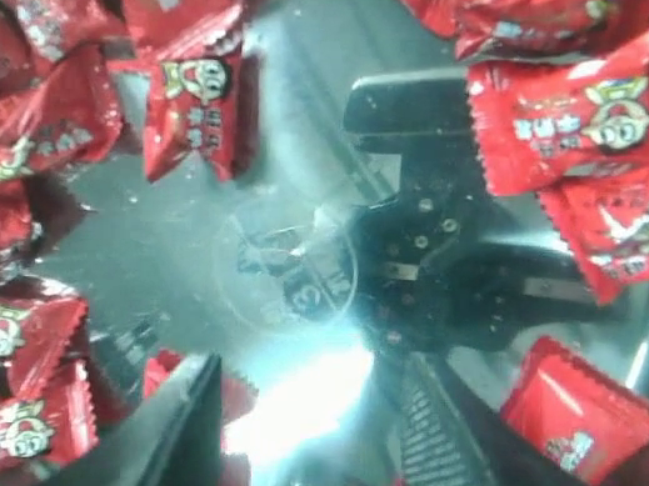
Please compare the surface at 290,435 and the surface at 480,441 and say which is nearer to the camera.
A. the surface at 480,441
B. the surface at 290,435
A

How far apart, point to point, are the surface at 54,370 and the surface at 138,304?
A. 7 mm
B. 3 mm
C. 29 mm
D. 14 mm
C

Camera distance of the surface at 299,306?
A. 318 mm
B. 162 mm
B

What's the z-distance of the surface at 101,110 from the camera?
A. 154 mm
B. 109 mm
A

